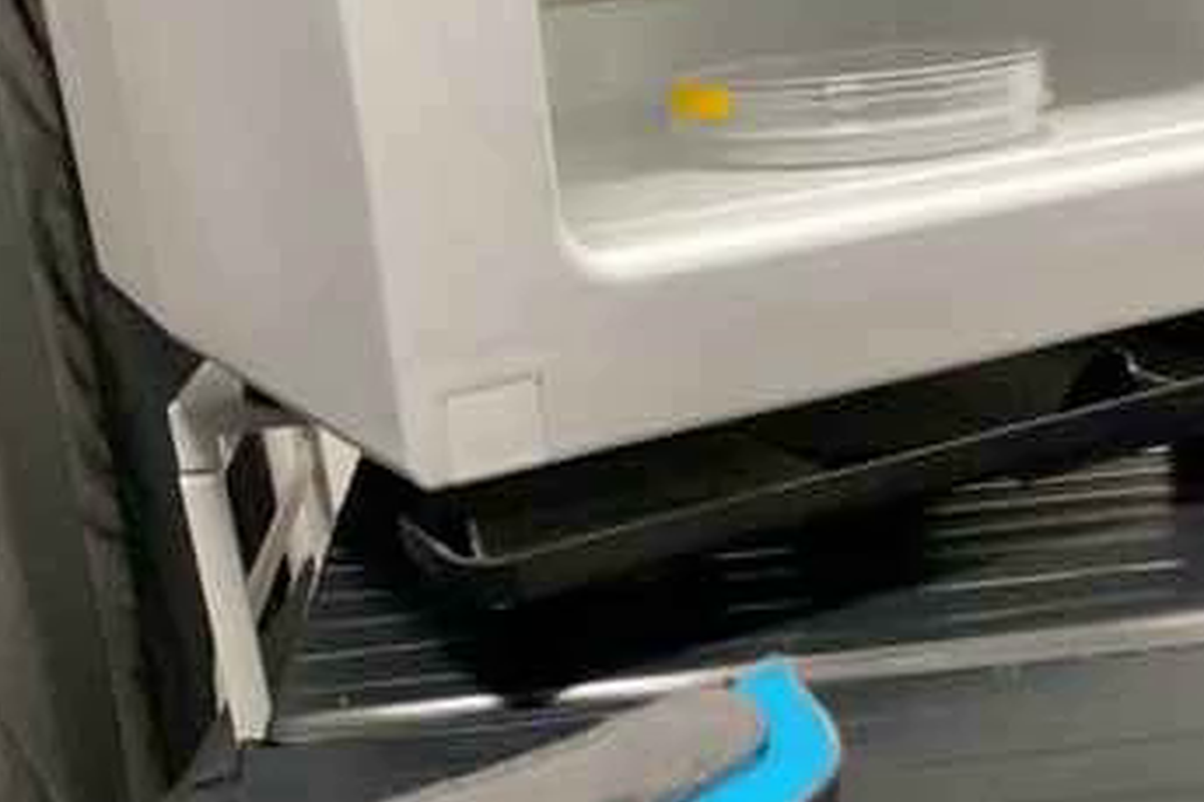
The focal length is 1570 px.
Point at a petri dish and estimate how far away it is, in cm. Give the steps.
Position in the image: (911, 96)
Endpoints: (669, 120), (1046, 89)
Size in pixels = √((1046 - 669)² + (120 - 89)²) = 378 px
Real size ≈ 9.2 cm
Depth = focal length · real size / size in pixels = 1570 · 9.2 / 378 = 38.2 cm
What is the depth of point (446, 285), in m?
0.27
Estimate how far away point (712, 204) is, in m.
0.33
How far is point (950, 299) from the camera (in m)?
0.32
